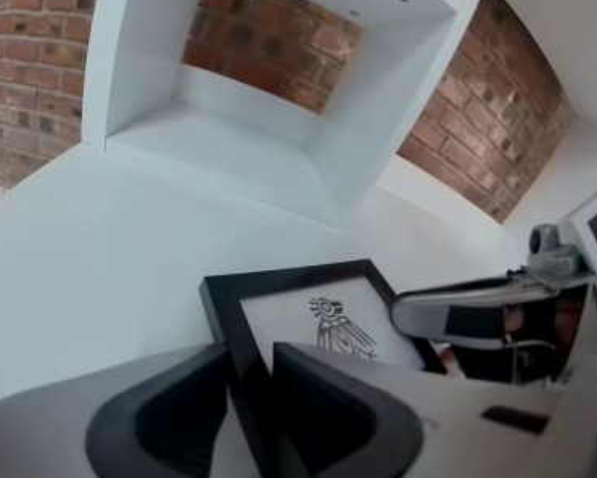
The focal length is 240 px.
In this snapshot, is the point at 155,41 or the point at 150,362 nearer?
the point at 150,362

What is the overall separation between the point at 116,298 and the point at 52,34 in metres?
0.615

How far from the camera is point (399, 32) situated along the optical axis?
224 mm

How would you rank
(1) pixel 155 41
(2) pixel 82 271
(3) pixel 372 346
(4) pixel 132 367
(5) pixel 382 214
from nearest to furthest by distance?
(4) pixel 132 367 < (2) pixel 82 271 < (3) pixel 372 346 < (1) pixel 155 41 < (5) pixel 382 214

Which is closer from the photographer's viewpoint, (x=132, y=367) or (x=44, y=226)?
(x=132, y=367)

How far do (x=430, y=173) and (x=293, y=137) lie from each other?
426 millimetres

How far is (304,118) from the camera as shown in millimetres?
414

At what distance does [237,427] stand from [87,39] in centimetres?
64.4

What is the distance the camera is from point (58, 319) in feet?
0.254

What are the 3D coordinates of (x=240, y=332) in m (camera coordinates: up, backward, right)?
(-0.049, -0.119, -0.028)

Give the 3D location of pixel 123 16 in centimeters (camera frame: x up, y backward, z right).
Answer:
(17.6, -11.4, -12.7)

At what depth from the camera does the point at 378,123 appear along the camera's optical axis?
0.789 feet

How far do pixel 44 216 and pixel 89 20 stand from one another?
0.497 m

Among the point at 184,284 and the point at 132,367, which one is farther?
the point at 184,284

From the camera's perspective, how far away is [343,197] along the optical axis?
0.906ft

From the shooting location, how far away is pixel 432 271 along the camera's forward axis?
0.325 meters

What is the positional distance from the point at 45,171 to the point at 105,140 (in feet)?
0.216

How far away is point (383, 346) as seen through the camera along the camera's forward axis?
0.522 feet

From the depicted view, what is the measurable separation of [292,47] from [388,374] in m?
0.518

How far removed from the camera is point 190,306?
12.3 centimetres

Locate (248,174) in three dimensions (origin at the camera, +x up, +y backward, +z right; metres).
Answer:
(0.070, -0.254, -0.053)

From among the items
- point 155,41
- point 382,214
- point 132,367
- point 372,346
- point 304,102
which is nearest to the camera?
point 132,367

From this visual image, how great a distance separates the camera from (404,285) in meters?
0.259
